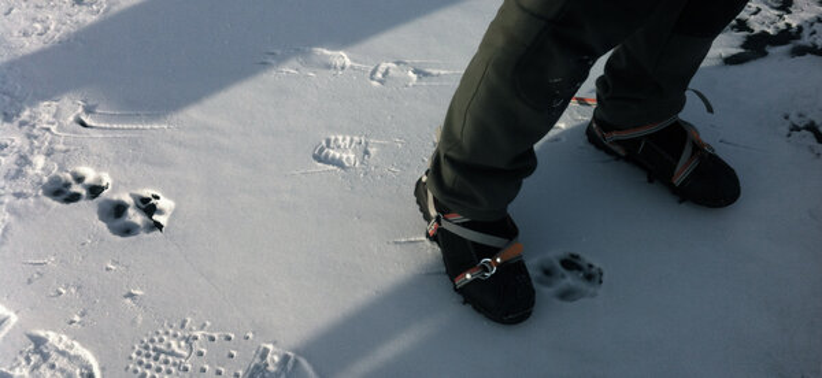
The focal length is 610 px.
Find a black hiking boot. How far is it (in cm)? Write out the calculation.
Position in the image: (671, 159)
Edges: (591, 121), (739, 191)
Size in pixels = √((739 - 591)² + (191 - 121)²) = 164 px
True size ≈ 28.0 cm
Distance from the camera = focal length · true size / size in pixels = 610 · 28.0 / 164 = 104.1 cm
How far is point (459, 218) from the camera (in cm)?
91.1
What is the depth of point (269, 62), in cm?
129.4
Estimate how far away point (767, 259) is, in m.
1.011
